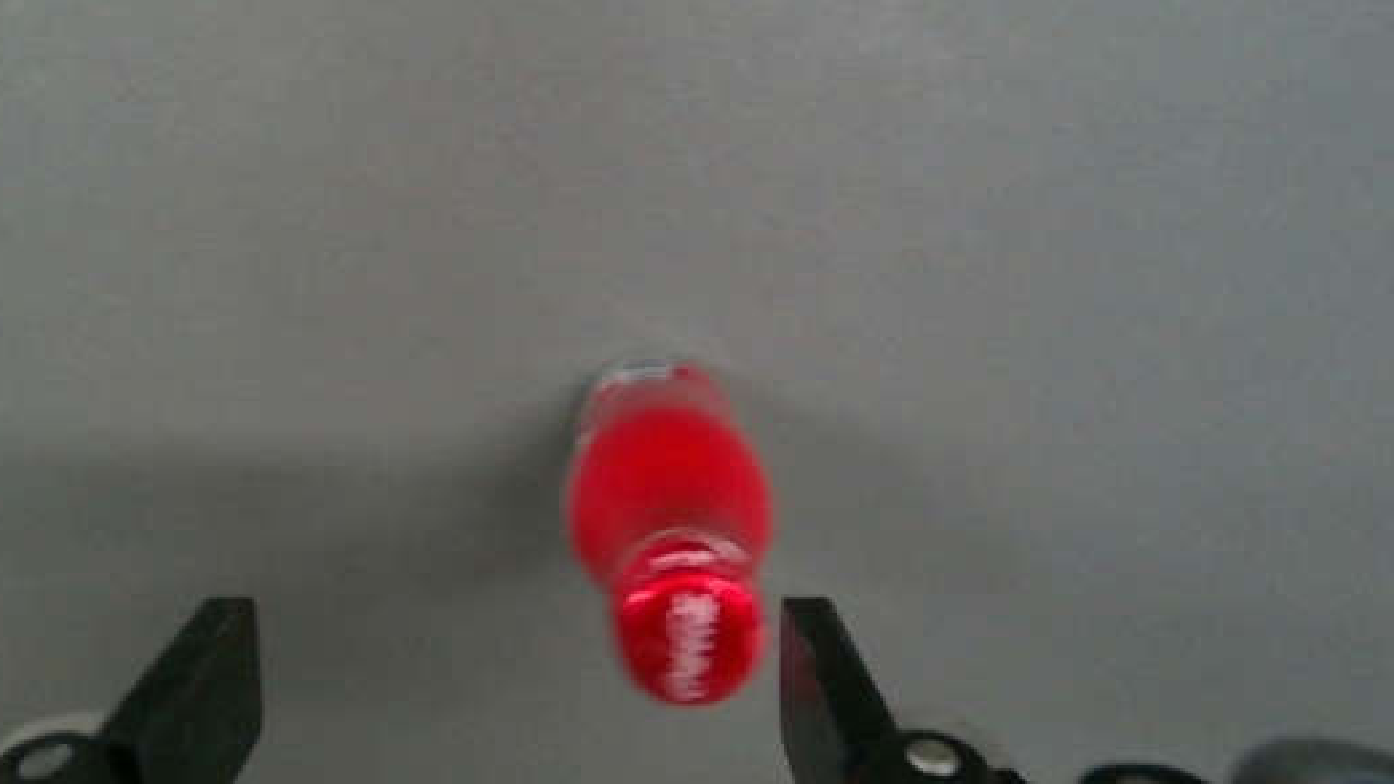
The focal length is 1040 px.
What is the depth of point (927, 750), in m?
0.098
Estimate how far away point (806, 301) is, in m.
0.362
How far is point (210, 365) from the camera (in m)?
0.368
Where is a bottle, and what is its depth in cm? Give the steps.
Position in the image: (670, 501)
Endpoints: (571, 533), (769, 533)
Apparent span = 769 − 571 = 198 px
True span ≈ 4.6 cm
Depth = focal length × true span ÷ apparent span = 1040 × 4.6 ÷ 198 = 24.2 cm
